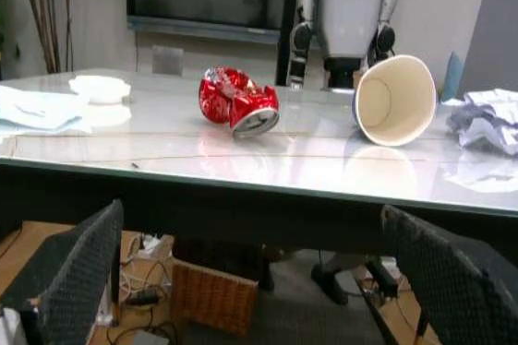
How big is the wicker basket at (217, 299) along its longest side in m? 0.289
